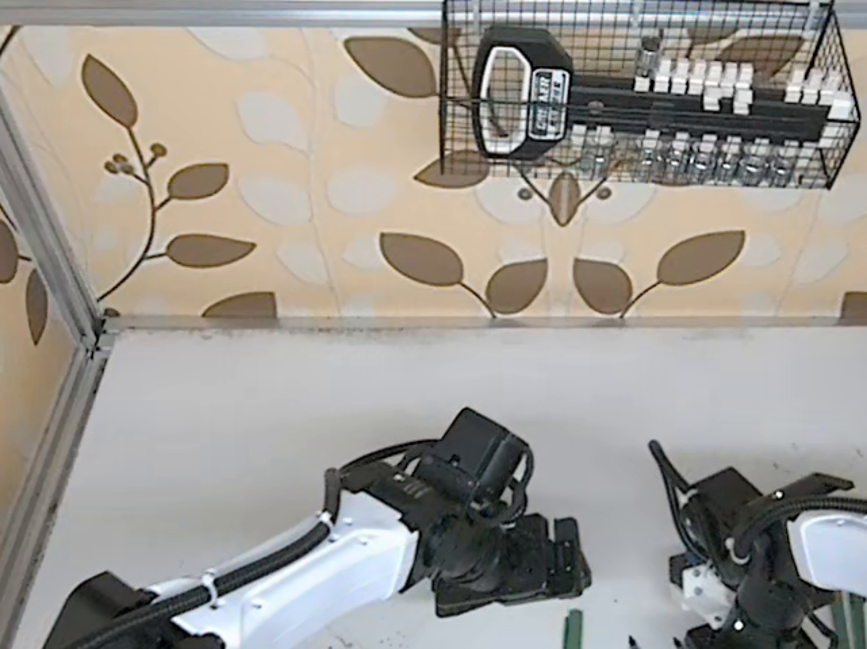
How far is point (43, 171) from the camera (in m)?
1.124
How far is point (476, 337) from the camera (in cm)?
123.8
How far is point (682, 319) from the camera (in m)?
1.262
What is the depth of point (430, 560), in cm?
66.2
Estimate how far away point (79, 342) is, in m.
1.289
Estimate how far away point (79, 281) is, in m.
1.239
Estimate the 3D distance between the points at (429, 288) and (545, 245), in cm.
16.1
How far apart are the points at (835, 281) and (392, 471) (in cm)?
75.0
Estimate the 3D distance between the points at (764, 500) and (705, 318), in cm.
56.6
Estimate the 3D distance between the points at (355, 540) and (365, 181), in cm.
62.6
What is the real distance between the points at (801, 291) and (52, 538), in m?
0.919
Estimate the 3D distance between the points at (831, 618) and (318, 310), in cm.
71.5
